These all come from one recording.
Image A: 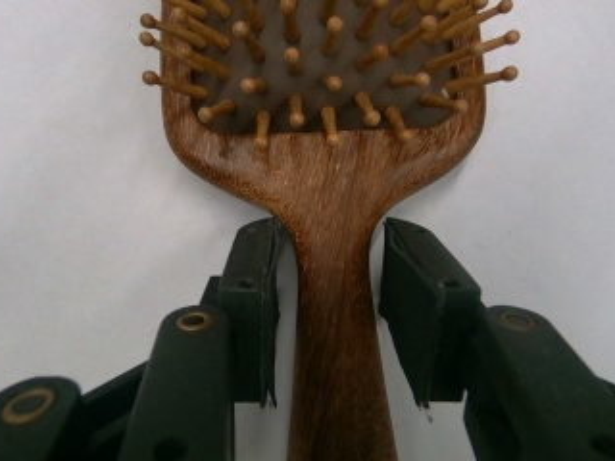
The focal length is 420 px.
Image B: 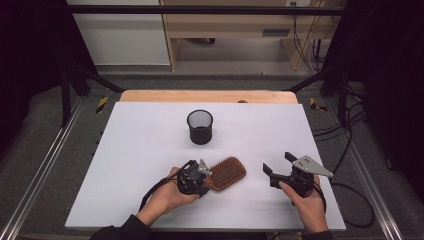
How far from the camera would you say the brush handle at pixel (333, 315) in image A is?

86 mm.

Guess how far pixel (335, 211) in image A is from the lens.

89 mm.

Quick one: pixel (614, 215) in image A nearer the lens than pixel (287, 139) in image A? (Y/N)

N.

